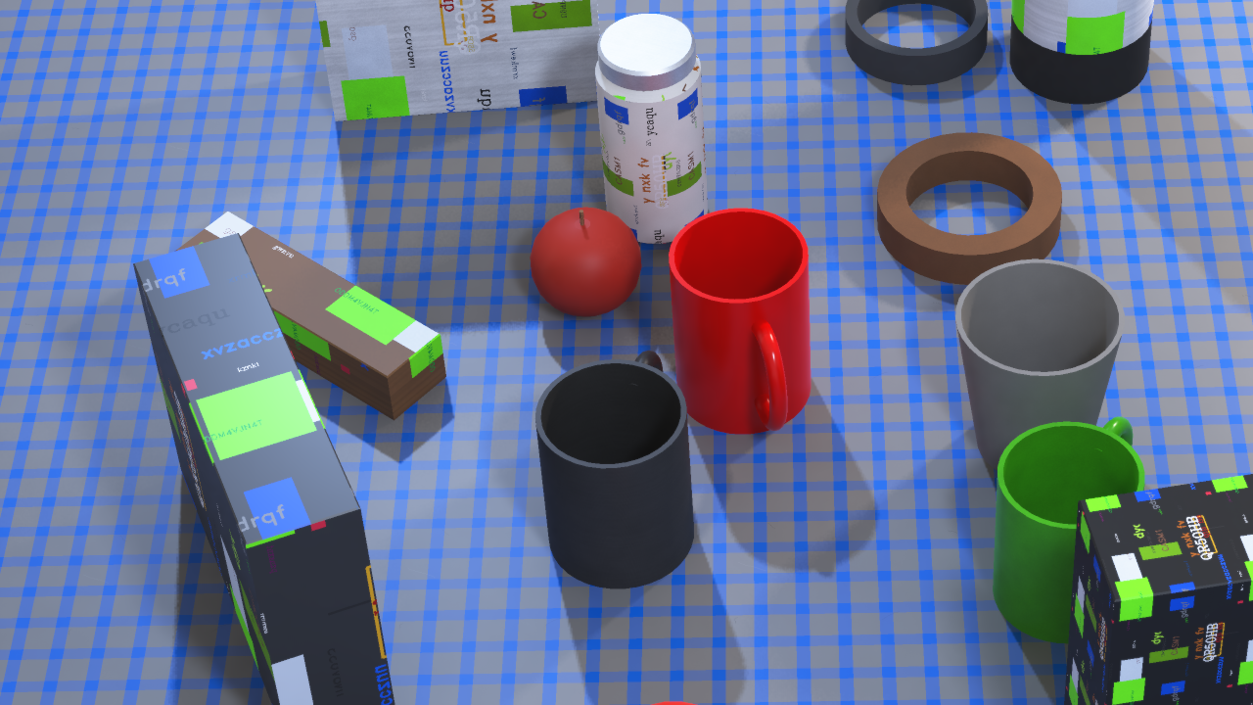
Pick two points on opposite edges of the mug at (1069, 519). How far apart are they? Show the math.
Actual span ≈ 11.7 cm
Opposite edges: (1064, 643), (1073, 422)
Span in pixels = √((1073 − 1064)² + (643 − 422)²) = 221 px
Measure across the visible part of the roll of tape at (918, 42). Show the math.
Actual span ≈ 8.9 cm
Opposite edges: (846, 42), (986, 42)
Span in pixels = 986 − 846 = 140 px
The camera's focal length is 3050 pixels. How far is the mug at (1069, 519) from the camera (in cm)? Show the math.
Distance from the camera = focal length × actual span / span in pixels = 3050 × 11.7 / 221 = 161.5 cm
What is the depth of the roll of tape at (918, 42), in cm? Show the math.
Distance from the camera = focal length × actual span / span in pixels = 3050 × 8.9 / 140 = 193.9 cm
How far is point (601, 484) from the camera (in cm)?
159.7
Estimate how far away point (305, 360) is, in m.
1.785
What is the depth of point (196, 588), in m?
1.673
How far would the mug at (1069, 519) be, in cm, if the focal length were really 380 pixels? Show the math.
Distance from the camera = focal length × actual span / span in pixels = 380 × 11.7 / 221 = 20.1 cm
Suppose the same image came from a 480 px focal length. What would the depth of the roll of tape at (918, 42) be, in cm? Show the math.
Distance from the camera = focal length × actual span / span in pixels = 480 × 8.9 / 140 = 30.5 cm
